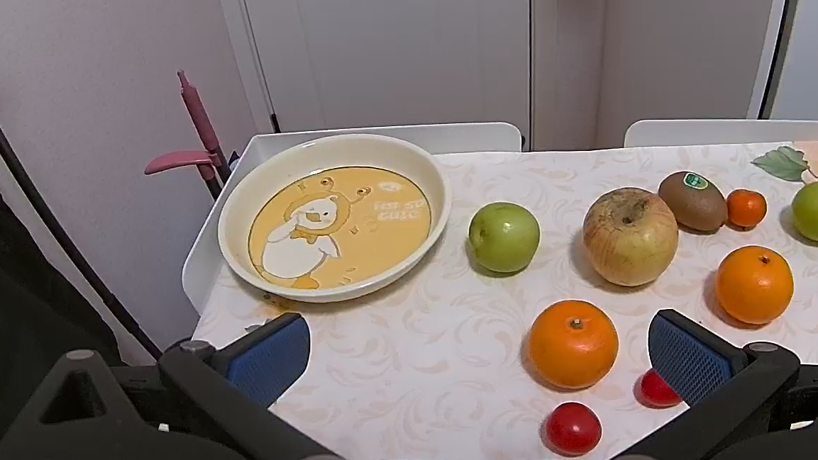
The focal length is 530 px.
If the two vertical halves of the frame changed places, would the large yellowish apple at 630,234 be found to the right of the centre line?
No.

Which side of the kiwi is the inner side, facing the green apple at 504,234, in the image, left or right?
Left.

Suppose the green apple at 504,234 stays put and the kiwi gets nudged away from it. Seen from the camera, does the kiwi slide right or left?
Right.

